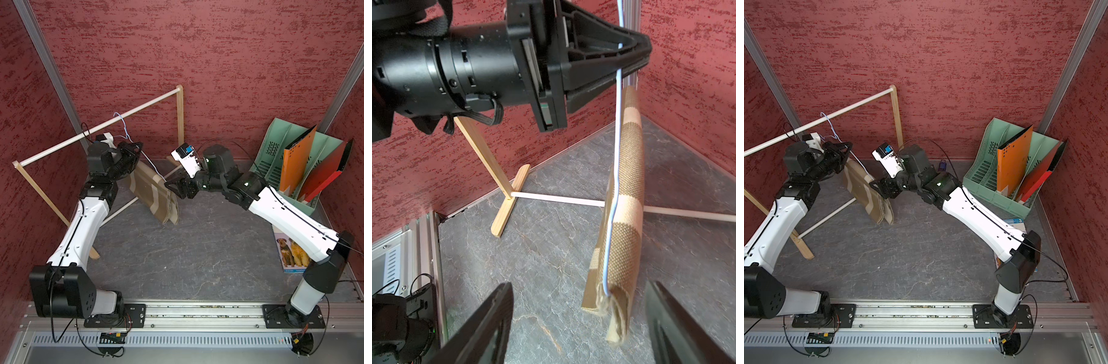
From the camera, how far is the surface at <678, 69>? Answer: Maybe 0.497 m.
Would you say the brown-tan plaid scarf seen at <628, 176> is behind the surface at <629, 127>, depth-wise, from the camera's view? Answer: No.
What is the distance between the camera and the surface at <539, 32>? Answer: Close to 0.138 m.
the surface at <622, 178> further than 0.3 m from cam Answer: No.
